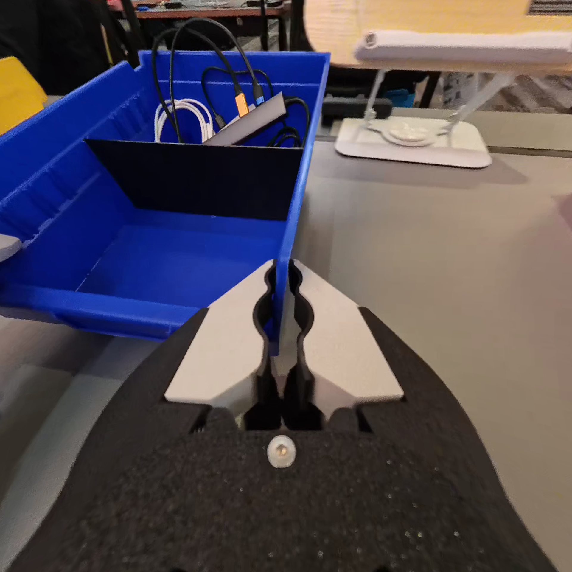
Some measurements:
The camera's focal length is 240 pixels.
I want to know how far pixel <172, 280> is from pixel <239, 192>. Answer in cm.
Just about 10.4 cm.

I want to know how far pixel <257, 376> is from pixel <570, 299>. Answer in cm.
Just about 29.6 cm.

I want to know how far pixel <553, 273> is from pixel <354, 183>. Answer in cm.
Just about 23.0 cm.

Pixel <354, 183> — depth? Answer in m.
The camera is 0.332 m from pixel <354, 183>.

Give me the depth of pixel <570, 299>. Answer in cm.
Roughly 21.2 cm from the viewpoint.

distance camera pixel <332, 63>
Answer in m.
0.282 m from the camera.

